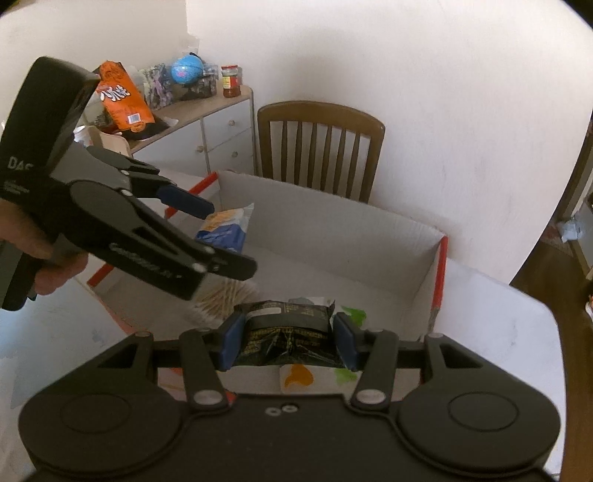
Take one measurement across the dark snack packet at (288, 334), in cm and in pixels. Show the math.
Physical size ≈ 3.3 cm
Edges: (288, 363), (290, 303)
Size in pixels = √((290 − 288)² + (363 − 303)²) = 60 px
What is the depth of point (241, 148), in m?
1.086
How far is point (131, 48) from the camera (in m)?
0.705
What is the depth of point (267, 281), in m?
0.347
